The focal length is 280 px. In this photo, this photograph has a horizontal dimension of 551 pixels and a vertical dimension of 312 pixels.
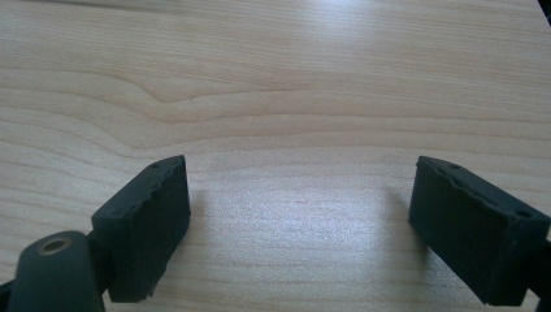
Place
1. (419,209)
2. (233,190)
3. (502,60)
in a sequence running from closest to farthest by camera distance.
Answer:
(419,209) < (233,190) < (502,60)

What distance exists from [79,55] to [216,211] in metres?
0.113

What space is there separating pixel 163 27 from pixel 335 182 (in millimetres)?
124

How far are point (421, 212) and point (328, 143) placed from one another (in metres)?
0.047

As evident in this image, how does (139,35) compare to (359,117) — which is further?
(139,35)

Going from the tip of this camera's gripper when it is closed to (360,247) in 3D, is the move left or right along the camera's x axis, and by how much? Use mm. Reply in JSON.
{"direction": "right", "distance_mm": 21}

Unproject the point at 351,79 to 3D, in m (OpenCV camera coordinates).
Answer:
(0.037, -0.037, 0.136)

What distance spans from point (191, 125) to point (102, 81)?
0.176 ft

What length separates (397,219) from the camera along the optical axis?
10.5 cm

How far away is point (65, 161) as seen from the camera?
0.376ft

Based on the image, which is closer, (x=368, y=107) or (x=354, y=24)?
(x=368, y=107)

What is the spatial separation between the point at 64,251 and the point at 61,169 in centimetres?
7.4

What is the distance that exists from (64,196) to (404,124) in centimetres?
14.2

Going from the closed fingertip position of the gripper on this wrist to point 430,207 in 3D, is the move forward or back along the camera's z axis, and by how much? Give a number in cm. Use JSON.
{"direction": "back", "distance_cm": 3.3}

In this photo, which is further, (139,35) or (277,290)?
(139,35)

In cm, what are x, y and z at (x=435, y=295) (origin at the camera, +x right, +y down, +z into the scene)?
(5.3, 4.6, 9.2)

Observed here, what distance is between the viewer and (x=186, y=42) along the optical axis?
148 millimetres

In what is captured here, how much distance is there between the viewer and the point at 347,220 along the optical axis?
0.342ft

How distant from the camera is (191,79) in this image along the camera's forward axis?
0.136m

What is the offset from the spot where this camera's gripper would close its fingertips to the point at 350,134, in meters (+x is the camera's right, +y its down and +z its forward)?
(0.024, -0.016, 0.010)

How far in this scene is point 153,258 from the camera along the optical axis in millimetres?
69

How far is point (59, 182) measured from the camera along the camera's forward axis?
11.0 cm

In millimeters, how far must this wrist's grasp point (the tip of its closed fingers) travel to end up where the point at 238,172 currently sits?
23

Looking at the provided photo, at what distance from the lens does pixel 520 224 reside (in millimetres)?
56

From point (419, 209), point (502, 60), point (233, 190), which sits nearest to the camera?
point (419, 209)

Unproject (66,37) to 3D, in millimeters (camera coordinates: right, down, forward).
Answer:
(-111, -64, 150)

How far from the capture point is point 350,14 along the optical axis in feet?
0.520
